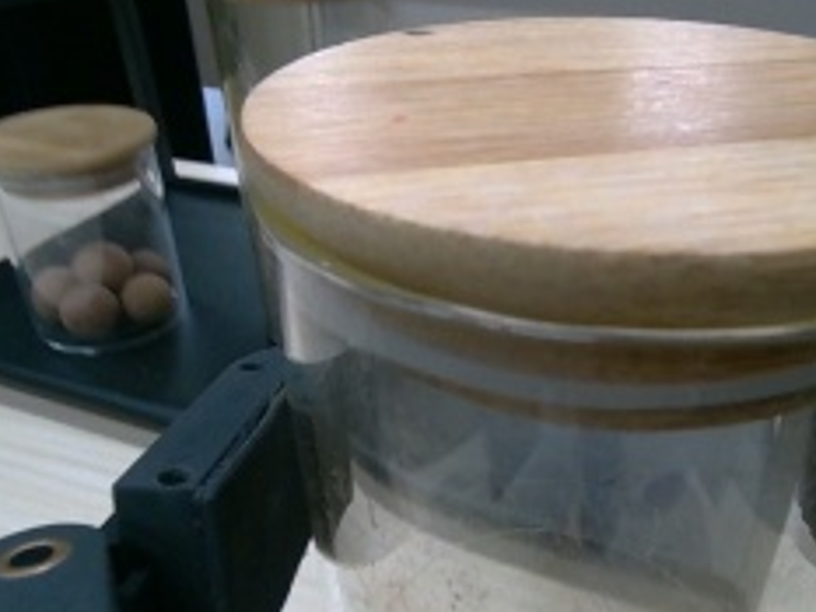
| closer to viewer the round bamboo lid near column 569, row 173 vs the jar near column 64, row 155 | the round bamboo lid |
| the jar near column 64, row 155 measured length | 0.102 meters |
